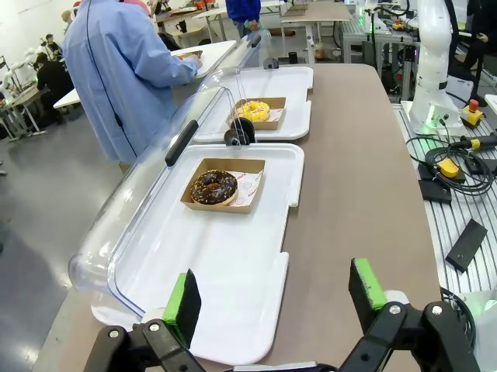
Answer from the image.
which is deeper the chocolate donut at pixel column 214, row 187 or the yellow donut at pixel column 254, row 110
Of the chocolate donut at pixel column 214, row 187 and the yellow donut at pixel column 254, row 110, the one sitting further away is the yellow donut.
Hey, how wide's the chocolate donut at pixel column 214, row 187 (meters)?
The width across the chocolate donut at pixel column 214, row 187 works out to 0.089 meters.
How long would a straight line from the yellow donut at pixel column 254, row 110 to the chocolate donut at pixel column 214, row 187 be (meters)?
The segment joining the yellow donut at pixel column 254, row 110 and the chocolate donut at pixel column 214, row 187 has a length of 0.297 meters.
